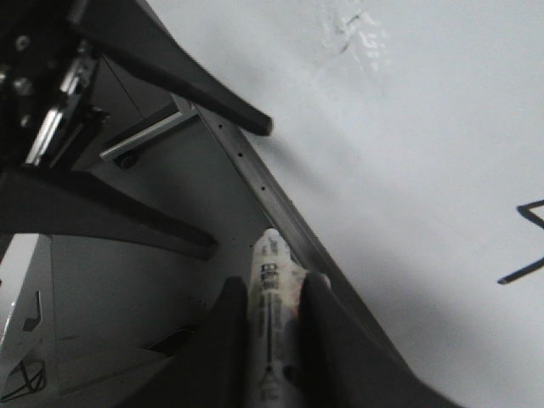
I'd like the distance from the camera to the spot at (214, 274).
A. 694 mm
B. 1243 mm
B

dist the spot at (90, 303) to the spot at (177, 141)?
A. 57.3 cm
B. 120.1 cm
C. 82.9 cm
A

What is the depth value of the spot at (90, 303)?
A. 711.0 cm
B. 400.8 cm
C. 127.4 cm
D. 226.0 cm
C

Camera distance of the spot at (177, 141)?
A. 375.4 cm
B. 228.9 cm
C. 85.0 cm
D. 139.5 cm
D

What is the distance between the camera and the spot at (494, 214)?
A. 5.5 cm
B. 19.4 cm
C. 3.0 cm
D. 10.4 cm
B

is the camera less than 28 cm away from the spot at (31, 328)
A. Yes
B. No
B

